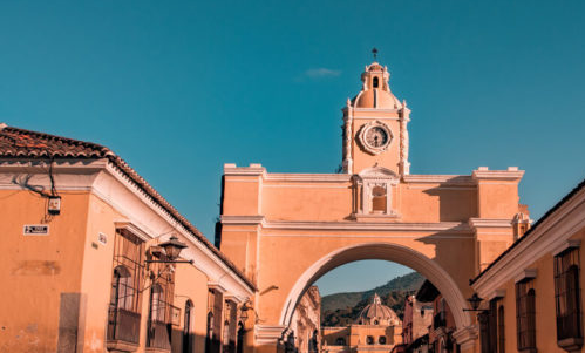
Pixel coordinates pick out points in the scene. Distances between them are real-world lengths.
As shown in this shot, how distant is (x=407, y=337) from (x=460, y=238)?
30.3 metres

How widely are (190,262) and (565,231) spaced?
25.6ft

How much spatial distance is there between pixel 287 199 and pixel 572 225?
15546mm

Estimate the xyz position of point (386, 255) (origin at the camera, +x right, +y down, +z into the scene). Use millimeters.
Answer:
(3662, 3053, 30971)

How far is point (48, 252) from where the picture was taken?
39.7 feet

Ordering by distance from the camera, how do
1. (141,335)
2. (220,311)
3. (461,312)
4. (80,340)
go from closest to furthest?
1. (80,340)
2. (141,335)
3. (220,311)
4. (461,312)

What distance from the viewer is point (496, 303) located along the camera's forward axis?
953 inches

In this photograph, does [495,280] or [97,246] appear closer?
[97,246]

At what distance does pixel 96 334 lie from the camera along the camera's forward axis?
489 inches

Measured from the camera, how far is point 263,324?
2877cm

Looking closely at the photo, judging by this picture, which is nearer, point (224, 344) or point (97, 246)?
point (97, 246)

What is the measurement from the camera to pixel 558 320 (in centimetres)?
1614

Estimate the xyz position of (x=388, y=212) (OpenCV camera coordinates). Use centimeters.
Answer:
(355, 133, 2928)

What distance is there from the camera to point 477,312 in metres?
26.6

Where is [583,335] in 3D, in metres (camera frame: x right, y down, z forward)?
(5.49, 3.01, 14.61)

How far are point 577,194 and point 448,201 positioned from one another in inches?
603

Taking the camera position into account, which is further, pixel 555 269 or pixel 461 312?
pixel 461 312

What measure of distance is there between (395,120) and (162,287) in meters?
16.5

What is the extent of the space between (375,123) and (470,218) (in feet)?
17.1

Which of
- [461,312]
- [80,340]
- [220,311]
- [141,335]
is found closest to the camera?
[80,340]

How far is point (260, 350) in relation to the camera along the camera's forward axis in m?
28.5

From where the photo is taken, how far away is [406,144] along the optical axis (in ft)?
99.6

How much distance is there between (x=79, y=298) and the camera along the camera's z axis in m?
11.9
